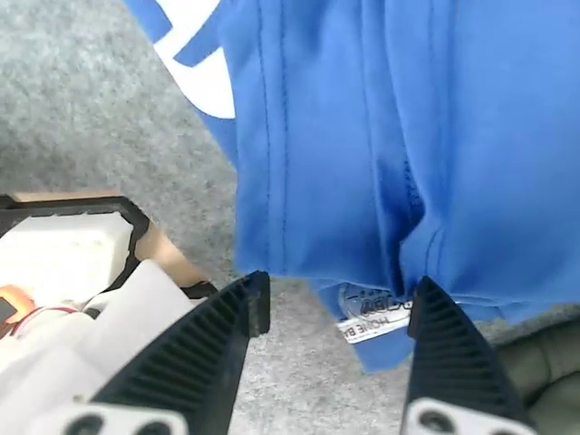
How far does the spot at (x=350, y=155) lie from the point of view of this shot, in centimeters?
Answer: It's roughly 13.2 centimeters from the lens.
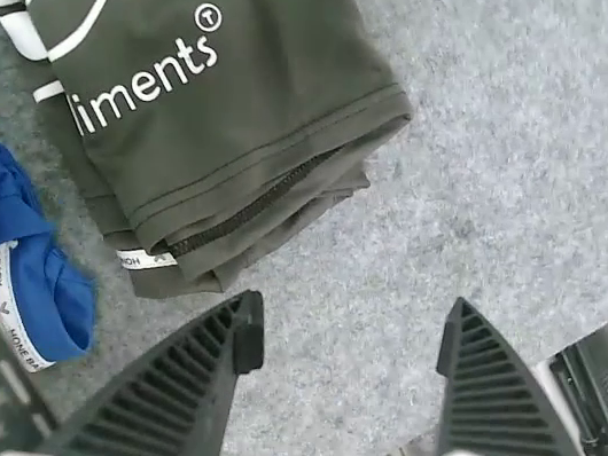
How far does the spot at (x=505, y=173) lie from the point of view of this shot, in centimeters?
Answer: It's roughly 31.8 centimeters from the lens.
